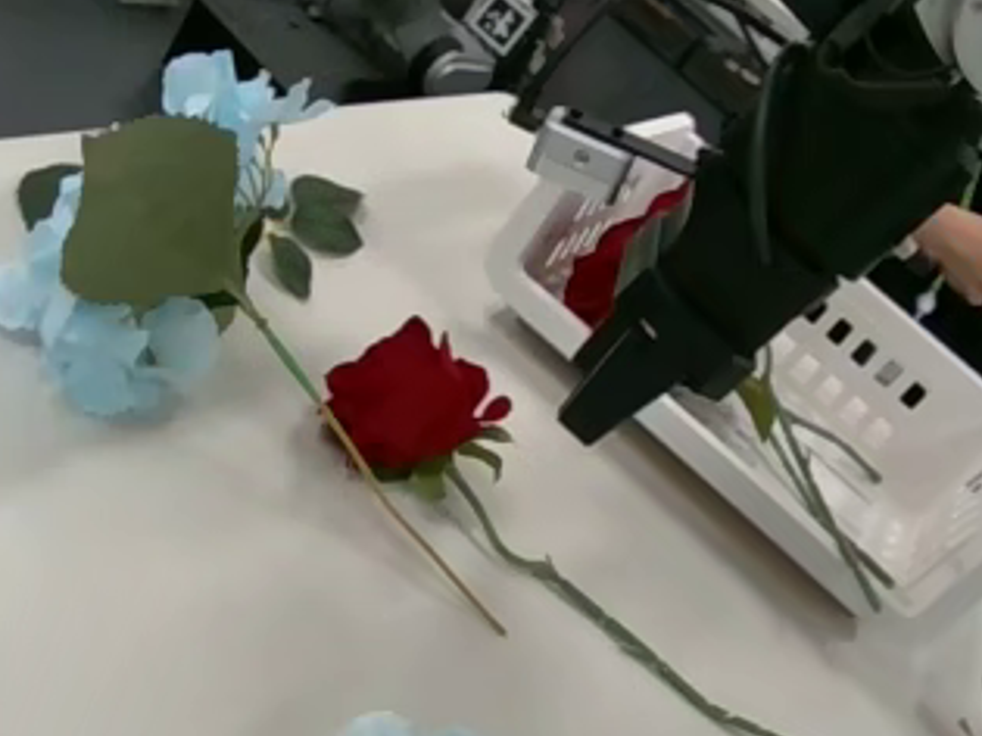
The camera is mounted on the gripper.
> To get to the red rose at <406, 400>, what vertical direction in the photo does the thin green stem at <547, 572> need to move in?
Up.
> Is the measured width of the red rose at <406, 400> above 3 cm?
Yes.
